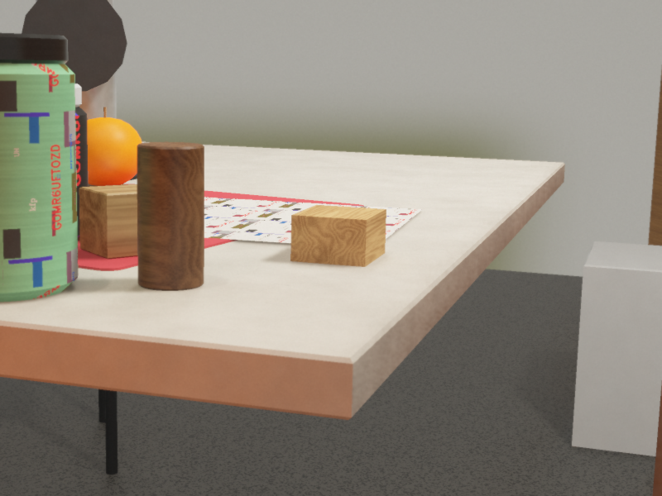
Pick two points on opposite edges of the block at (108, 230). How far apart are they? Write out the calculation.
Real size ≈ 4.7 cm
Edges: (108, 186), (108, 259)
Size in pixels = 259 - 186 = 73 px
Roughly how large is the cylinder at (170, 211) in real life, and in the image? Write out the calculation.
Real size ≈ 8.1 cm
Edges: (170, 142), (170, 290)
Size in pixels = 290 - 142 = 148 px
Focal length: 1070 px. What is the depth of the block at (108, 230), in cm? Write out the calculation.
Depth = focal length * real size / size in pixels = 1070 * 4.7 / 73 = 68.9 cm
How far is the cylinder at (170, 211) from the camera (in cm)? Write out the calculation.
Depth = focal length * real size / size in pixels = 1070 * 8.1 / 148 = 58.6 cm
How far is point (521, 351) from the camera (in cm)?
374.8
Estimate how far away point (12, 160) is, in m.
0.537
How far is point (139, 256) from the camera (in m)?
0.593
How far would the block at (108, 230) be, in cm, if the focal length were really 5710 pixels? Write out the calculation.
Depth = focal length * real size / size in pixels = 5710 * 4.7 / 73 = 367.6 cm
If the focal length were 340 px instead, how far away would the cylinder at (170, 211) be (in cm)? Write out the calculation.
Depth = focal length * real size / size in pixels = 340 * 8.1 / 148 = 18.6 cm
